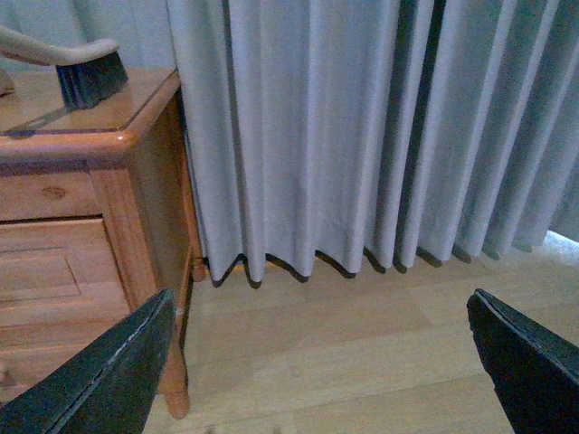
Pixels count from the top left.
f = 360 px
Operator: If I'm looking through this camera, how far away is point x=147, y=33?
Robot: roughly 64.2 centimetres
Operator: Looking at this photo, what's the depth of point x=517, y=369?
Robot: roughly 8.2 centimetres
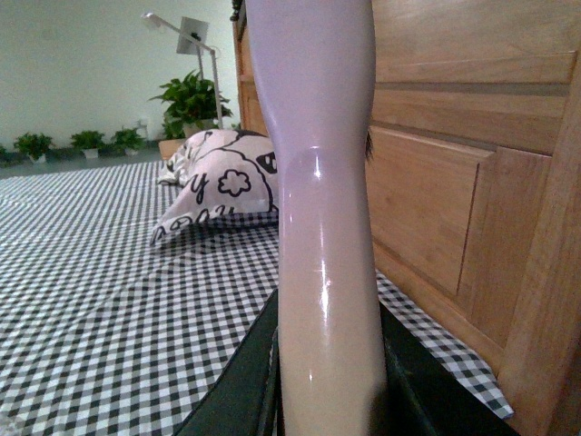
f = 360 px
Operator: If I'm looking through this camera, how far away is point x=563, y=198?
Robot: roughly 31.3 centimetres
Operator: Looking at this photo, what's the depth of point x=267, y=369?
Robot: roughly 6.9 centimetres
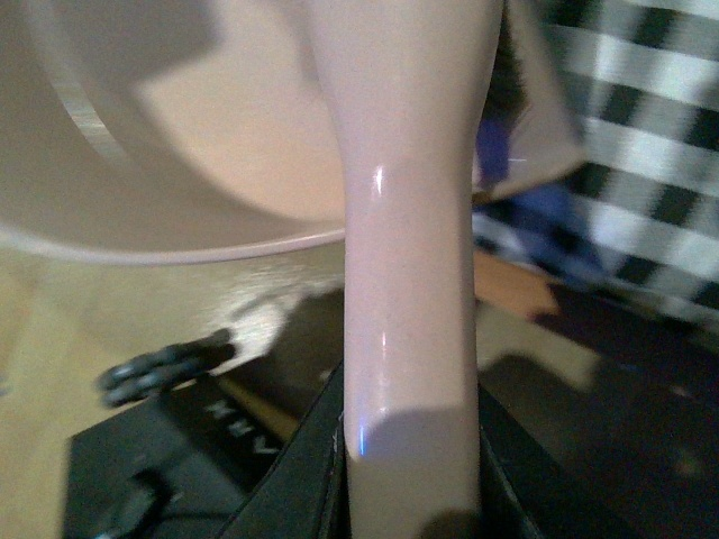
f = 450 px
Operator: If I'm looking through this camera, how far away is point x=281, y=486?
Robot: roughly 6.4 centimetres
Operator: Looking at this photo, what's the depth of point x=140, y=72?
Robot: roughly 17.2 centimetres
